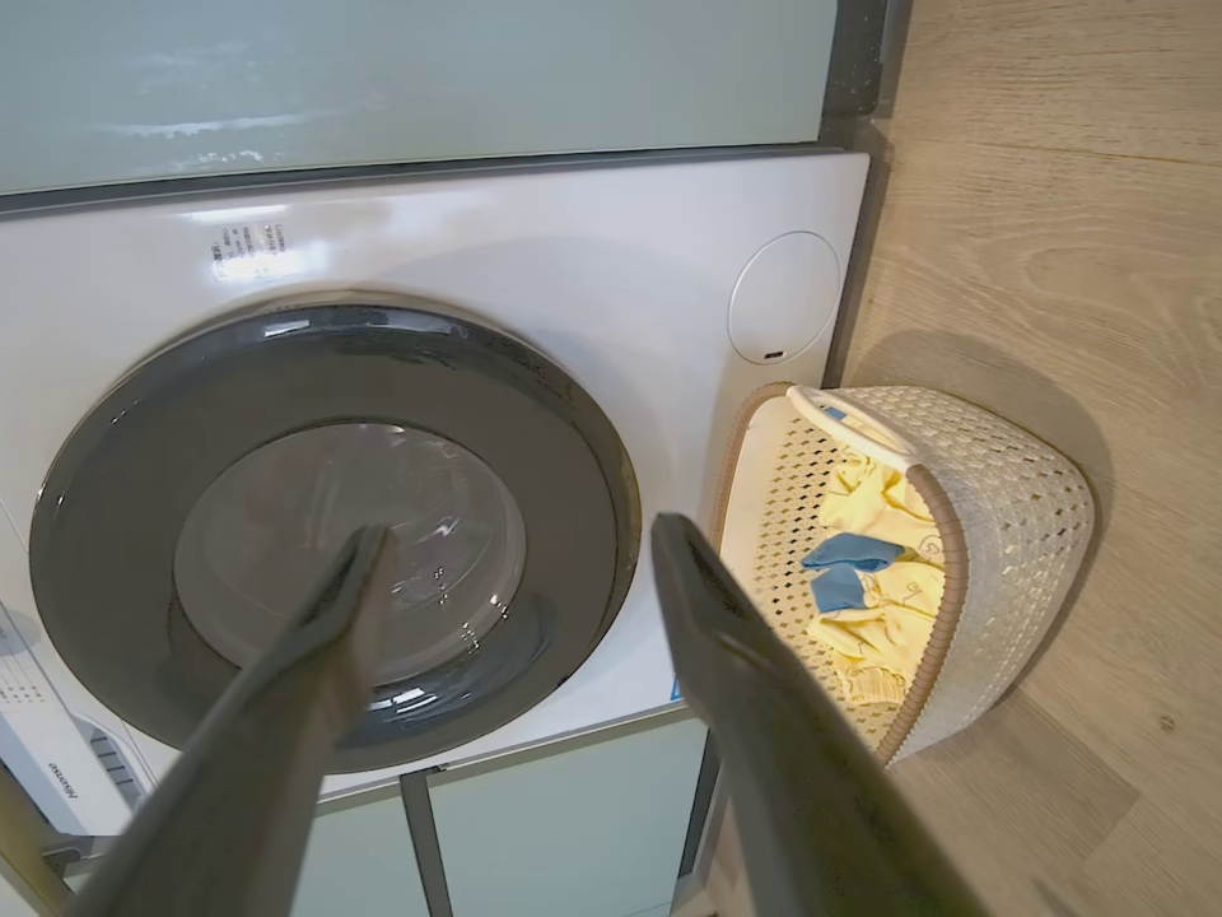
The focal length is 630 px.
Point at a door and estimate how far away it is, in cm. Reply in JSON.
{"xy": [325, 522], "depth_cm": 53.1}
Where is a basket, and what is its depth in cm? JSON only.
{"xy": [998, 534], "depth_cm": 36.0}
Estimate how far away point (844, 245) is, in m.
0.525
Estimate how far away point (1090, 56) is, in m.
0.354
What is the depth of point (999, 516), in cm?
36.3
